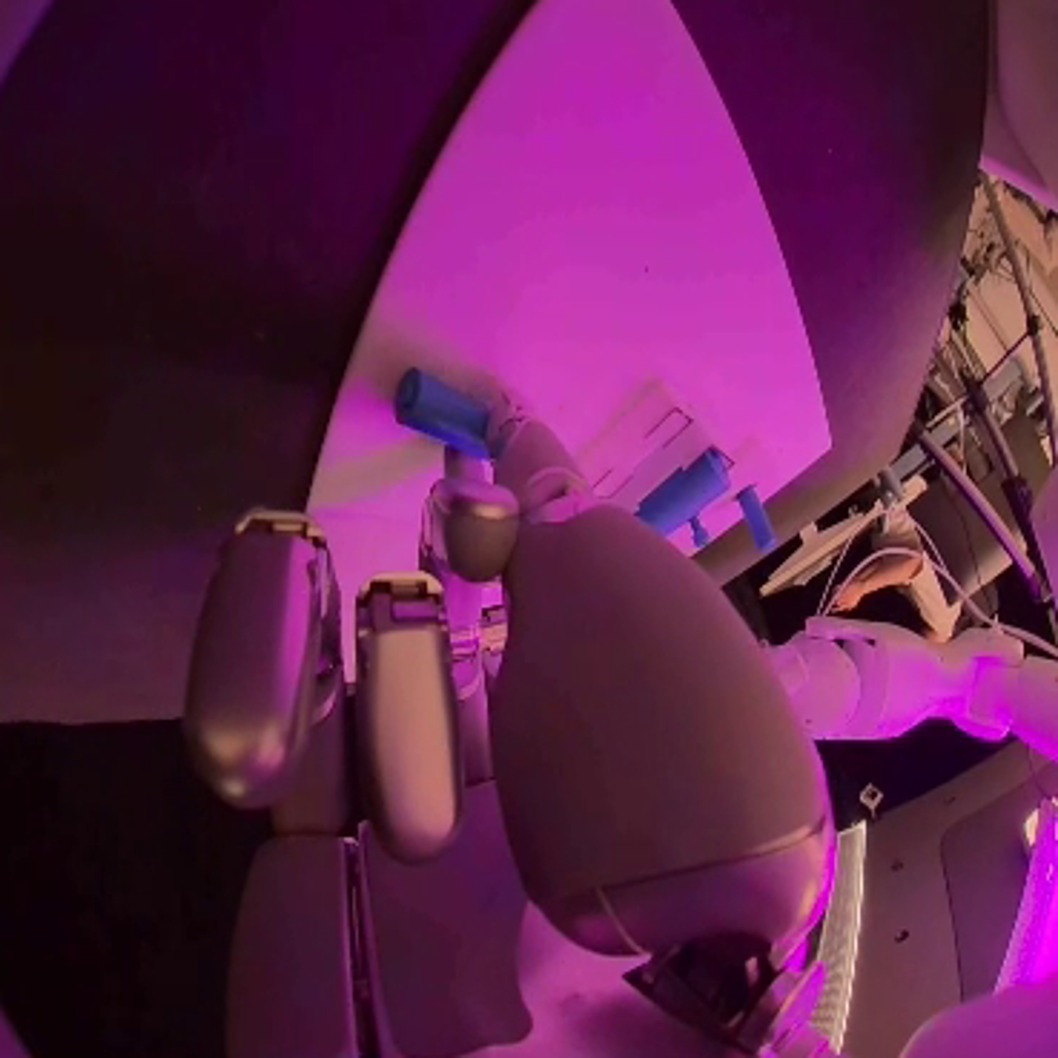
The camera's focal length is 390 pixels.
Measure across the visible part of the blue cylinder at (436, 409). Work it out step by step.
True span ≈ 3.1 cm
Edges: (396, 389), (486, 434)
Span in the image = √((486 − 396)² + (434 − 389)²) = 101 px
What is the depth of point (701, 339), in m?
0.139
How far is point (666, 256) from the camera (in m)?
0.104
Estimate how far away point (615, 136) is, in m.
0.071
